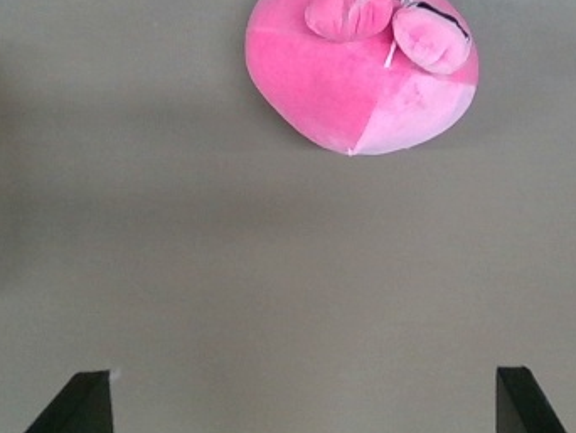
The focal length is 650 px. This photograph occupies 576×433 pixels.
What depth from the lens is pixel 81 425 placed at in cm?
14.5

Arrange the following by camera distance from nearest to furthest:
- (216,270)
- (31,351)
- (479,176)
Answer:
(479,176) → (216,270) → (31,351)

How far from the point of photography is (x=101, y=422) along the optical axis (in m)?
0.163

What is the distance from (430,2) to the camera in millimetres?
432

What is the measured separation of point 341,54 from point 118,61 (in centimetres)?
25.6

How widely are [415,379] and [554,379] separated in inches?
5.64

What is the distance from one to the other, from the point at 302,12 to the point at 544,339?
418 millimetres

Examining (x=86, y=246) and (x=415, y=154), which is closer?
(x=415, y=154)

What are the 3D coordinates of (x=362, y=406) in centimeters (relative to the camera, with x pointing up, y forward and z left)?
(-19.5, 69.5, -7.9)

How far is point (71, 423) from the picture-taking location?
138 mm

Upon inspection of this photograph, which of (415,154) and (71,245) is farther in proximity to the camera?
(71,245)

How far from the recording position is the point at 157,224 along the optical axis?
650 mm

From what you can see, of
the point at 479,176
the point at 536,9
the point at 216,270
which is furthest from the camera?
the point at 216,270

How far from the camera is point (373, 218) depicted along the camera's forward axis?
2.060 ft

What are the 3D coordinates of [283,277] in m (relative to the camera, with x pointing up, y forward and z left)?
(-0.058, 0.656, 0.003)

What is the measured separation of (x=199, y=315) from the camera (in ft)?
2.222

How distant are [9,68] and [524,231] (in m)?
0.509

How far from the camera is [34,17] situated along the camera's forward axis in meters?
0.596

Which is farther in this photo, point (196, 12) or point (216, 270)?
point (216, 270)

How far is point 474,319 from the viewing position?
0.652 m

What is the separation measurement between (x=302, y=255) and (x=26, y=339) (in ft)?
0.975

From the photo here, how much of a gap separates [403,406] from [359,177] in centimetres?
25.0

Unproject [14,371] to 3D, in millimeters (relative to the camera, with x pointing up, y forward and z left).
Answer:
(-157, 716, 279)
